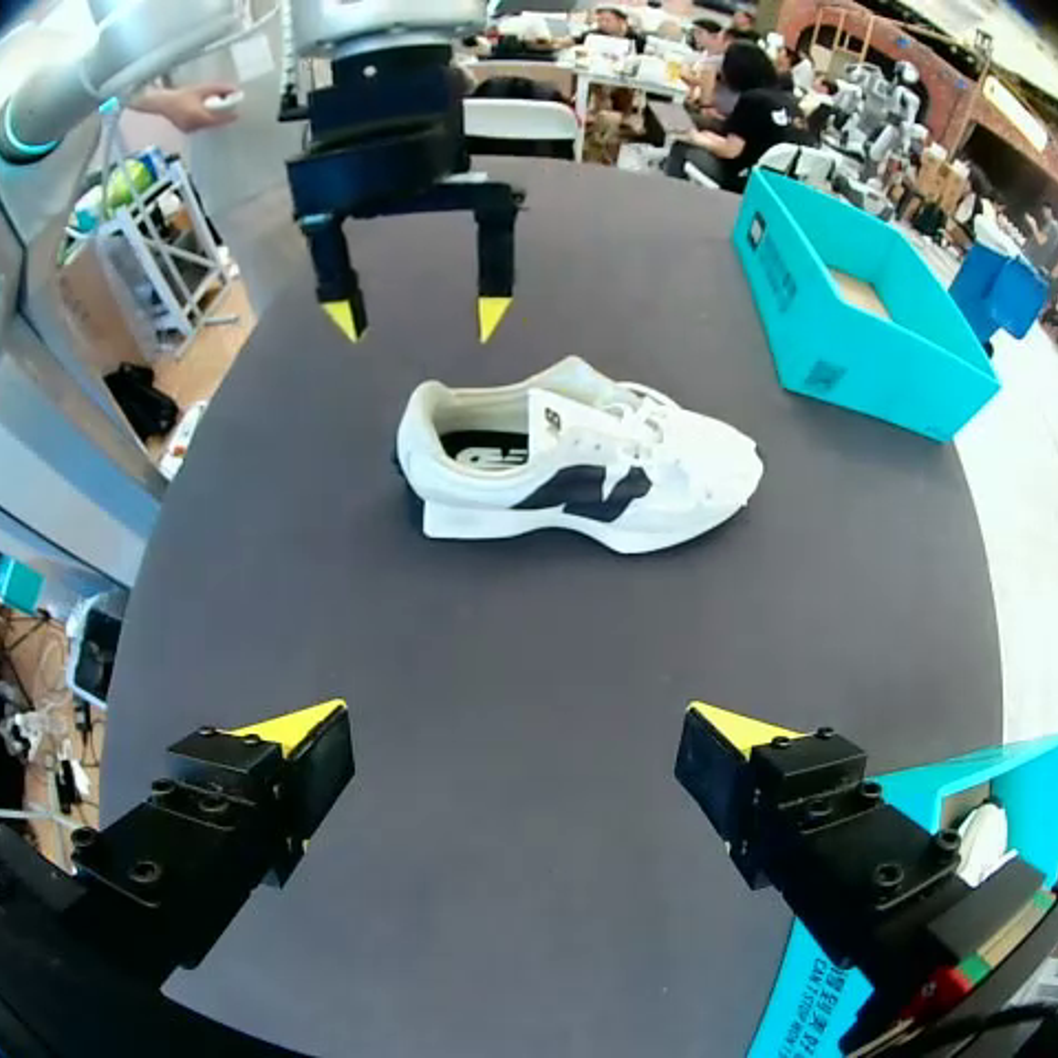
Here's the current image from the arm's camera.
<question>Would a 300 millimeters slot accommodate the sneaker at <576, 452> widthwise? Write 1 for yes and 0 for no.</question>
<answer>1</answer>
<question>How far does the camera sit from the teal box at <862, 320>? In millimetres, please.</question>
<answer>321</answer>
